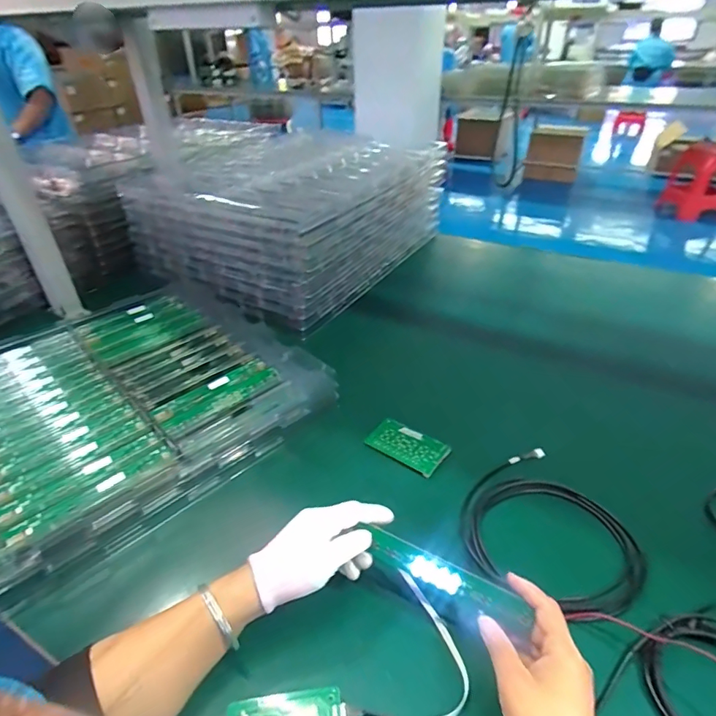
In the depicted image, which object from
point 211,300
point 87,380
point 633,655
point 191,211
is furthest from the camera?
point 211,300

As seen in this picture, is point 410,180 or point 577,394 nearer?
point 577,394

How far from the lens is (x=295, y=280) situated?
2.722 feet

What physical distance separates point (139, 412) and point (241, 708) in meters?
0.38

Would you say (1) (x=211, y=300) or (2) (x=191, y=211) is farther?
(1) (x=211, y=300)

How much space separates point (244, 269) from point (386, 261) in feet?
1.12

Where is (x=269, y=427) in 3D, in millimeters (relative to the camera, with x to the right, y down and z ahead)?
(-121, 95, 629)

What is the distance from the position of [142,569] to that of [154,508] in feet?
0.22

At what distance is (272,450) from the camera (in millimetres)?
634

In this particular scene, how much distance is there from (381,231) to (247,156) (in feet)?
1.42

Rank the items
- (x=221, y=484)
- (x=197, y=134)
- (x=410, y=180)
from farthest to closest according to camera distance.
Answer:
(x=197, y=134) → (x=410, y=180) → (x=221, y=484)

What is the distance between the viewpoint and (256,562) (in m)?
0.42

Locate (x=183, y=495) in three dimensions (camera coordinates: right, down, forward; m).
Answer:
(-0.212, 0.168, 0.561)

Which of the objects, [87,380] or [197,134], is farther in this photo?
[197,134]

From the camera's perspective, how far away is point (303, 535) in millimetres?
440

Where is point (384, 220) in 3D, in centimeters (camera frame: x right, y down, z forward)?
(5.8, -30.2, 101.1)

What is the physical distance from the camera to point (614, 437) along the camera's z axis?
0.69m

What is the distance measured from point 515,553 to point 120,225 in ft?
3.17

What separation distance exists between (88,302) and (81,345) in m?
0.26

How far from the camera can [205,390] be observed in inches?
26.16

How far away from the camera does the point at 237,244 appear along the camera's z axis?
32.96 inches

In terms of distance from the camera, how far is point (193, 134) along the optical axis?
1.34 meters

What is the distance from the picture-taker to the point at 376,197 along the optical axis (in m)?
0.94
